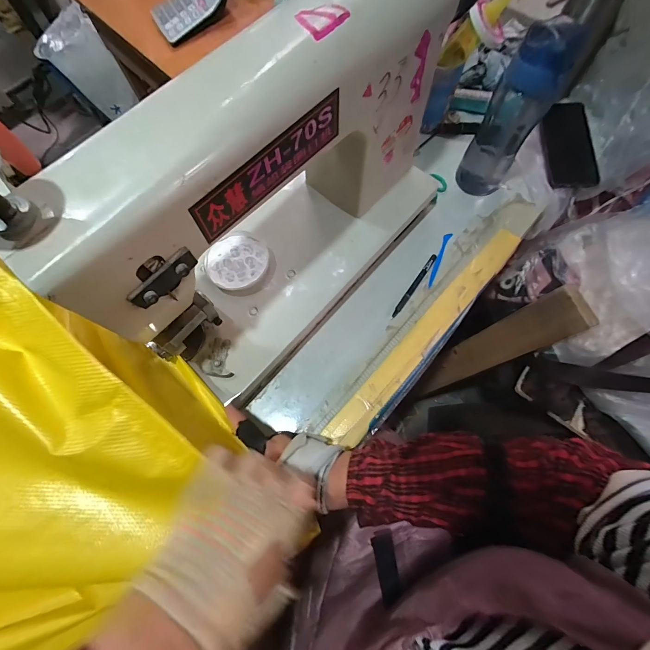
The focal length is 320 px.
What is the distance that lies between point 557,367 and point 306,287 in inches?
18.11

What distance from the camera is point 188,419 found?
14.39 inches

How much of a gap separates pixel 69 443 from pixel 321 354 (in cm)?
30.5

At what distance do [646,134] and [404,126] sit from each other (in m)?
0.452

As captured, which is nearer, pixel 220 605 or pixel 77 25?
pixel 220 605

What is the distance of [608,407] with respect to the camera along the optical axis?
578 millimetres

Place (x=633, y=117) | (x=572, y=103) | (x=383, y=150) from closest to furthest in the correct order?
(x=383, y=150), (x=633, y=117), (x=572, y=103)

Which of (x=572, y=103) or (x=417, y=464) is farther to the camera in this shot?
(x=572, y=103)

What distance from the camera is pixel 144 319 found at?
0.925 feet

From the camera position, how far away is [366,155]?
379 mm

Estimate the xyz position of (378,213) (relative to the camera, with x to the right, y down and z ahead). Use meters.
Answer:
(0.077, -0.165, 0.488)

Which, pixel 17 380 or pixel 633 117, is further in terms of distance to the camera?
pixel 633 117

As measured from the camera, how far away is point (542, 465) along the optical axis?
0.285m

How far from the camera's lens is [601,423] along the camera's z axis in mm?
594

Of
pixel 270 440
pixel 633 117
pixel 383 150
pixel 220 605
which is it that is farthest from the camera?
pixel 633 117

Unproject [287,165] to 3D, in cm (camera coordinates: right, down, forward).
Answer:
(-3.4, -14.1, 28.9)

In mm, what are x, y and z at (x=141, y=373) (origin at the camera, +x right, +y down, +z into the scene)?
(-226, 60, 390)

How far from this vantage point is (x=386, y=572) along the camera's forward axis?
374mm

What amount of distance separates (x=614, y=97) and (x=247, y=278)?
0.670 m

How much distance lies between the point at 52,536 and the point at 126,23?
1568mm

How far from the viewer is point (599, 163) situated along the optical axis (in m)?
0.579

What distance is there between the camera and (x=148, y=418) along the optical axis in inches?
10.13

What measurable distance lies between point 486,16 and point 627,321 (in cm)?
48.4
